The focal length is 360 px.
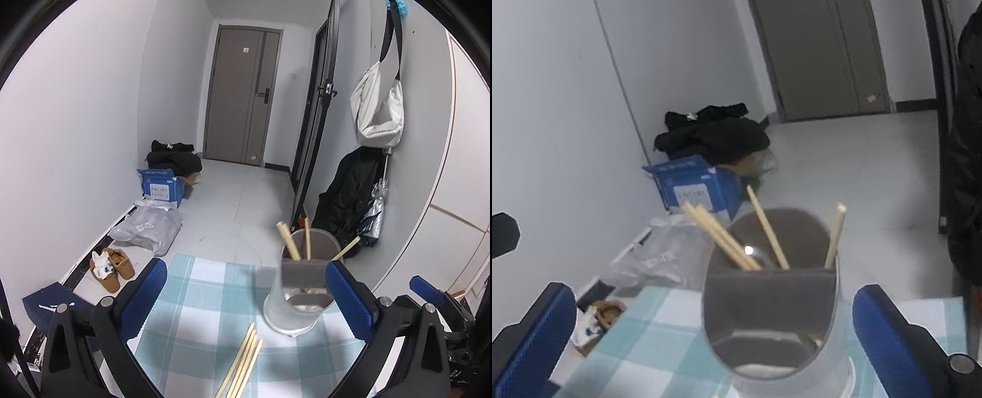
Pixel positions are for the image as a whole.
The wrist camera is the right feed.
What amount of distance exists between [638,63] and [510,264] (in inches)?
38.96

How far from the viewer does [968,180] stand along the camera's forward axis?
0.458 m

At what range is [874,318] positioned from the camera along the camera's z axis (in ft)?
0.317

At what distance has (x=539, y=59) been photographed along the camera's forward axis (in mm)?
1007

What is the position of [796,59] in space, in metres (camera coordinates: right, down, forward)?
(0.437, -1.000, 2.443)

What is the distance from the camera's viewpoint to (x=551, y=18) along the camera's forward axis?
3.395ft

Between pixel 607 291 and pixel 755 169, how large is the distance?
928mm

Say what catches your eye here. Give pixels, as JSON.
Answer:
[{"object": "holder", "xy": [775, 336]}]

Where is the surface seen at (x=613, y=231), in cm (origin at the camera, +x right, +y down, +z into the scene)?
(-46.3, 12.8, 130.5)

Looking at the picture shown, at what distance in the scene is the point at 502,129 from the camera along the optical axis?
0.903 m

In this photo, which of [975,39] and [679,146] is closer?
[975,39]

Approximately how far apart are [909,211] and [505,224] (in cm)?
134.6

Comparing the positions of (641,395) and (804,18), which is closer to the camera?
(641,395)

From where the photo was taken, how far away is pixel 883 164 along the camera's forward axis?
5.426 feet

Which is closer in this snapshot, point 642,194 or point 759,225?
point 759,225

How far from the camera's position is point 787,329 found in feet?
0.934

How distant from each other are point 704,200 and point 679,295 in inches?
40.19

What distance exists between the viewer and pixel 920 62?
207.4 centimetres
